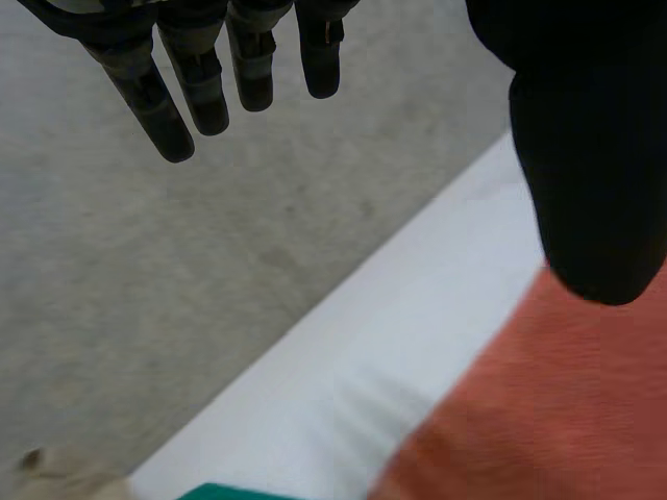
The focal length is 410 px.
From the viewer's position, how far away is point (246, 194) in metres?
0.63

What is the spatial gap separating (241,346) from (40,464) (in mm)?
288

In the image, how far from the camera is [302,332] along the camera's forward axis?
1.983ft

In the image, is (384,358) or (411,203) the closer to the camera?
(384,358)

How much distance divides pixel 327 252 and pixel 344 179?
0.13m

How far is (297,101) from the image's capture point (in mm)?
659

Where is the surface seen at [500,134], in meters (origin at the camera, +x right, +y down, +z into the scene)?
(0.341, -0.244, 0.836)

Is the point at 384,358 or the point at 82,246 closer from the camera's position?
the point at 384,358

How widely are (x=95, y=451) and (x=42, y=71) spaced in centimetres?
50.7

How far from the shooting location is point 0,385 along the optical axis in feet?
1.67

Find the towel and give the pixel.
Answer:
(553,416)

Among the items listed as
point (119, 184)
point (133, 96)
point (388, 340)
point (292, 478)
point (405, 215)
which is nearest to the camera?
point (133, 96)

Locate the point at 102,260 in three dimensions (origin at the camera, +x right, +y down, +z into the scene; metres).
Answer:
(-0.315, 0.010, 0.553)

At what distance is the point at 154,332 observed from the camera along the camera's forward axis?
0.58 metres

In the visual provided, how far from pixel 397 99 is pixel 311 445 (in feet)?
1.96

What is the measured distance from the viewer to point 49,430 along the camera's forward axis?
53.0 cm

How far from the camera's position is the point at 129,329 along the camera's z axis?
22.34 inches

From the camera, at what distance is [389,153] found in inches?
28.70
